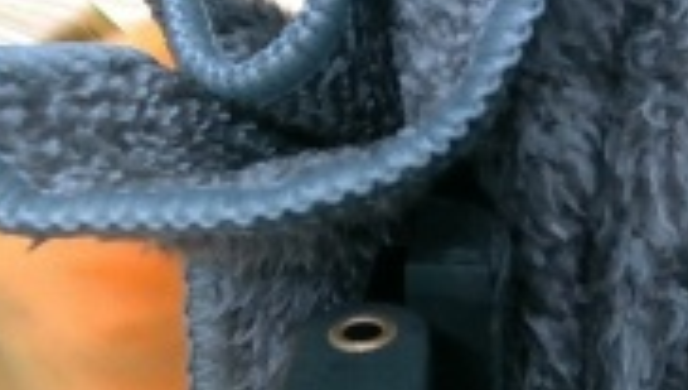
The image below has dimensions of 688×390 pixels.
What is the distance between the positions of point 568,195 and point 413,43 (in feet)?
0.074

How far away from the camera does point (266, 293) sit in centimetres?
9.1

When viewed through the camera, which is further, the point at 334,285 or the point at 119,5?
the point at 119,5

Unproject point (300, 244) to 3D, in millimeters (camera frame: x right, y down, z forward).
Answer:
(-4, 5, 89)

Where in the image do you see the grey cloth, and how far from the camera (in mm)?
(602, 13), 75 mm

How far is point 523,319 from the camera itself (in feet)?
0.281

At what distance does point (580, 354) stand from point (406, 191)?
2.5 centimetres

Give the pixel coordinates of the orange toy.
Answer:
(69, 319)

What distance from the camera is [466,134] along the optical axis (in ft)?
0.257

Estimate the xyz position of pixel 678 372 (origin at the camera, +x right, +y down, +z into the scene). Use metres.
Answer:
(0.033, 0.018, 0.078)

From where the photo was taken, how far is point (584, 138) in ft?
0.261

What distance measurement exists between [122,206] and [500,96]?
0.038m

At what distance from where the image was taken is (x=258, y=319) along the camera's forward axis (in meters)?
0.092

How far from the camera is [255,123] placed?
97 mm

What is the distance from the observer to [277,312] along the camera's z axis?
0.299 ft

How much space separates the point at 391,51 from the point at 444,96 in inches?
0.48

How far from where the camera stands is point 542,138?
80mm

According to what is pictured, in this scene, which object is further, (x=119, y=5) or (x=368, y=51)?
(x=119, y=5)

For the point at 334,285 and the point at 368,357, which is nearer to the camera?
the point at 368,357
